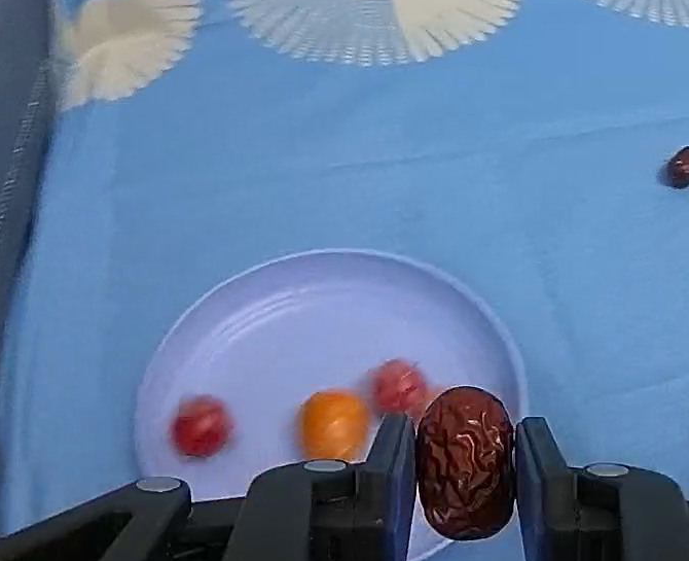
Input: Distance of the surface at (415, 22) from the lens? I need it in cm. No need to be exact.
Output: approximately 64 centimetres
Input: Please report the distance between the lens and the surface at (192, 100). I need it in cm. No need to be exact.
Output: approximately 60 centimetres
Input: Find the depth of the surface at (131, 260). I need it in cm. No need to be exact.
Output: approximately 49 centimetres
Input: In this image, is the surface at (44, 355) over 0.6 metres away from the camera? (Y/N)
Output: N
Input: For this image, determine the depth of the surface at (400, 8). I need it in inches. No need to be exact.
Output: approximately 25 inches
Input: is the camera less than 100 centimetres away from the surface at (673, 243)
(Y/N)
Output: Y
